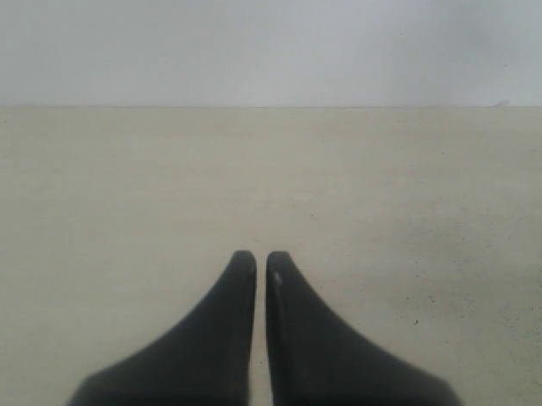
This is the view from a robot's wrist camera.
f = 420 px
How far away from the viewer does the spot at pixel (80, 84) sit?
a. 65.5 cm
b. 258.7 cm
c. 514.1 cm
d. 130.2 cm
a
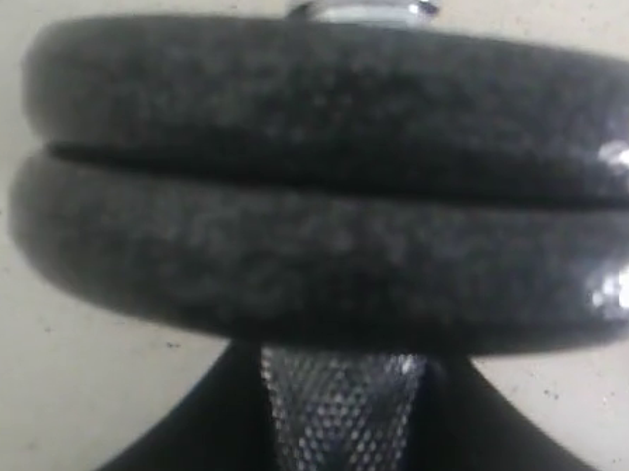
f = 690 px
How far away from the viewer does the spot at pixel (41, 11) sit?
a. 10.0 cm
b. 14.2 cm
b
